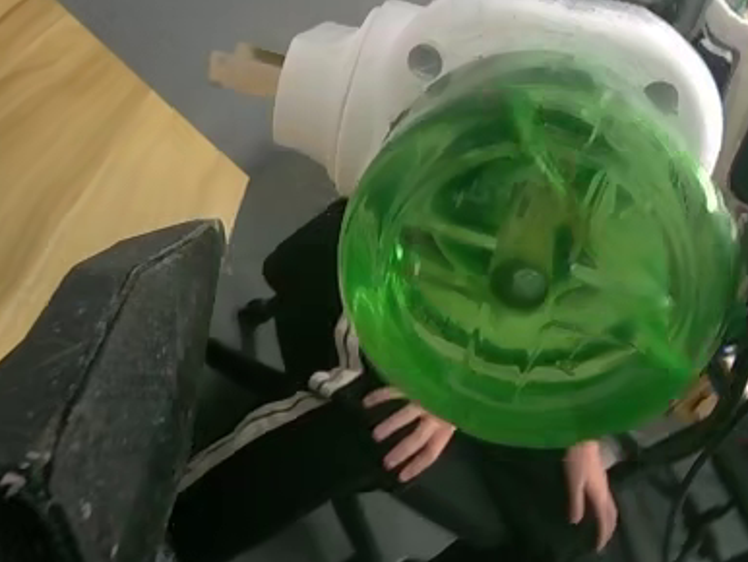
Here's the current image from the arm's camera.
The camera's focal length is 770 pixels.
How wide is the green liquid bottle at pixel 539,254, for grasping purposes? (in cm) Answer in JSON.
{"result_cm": 5.0}
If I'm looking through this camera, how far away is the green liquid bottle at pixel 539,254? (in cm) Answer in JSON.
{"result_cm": 10.0}
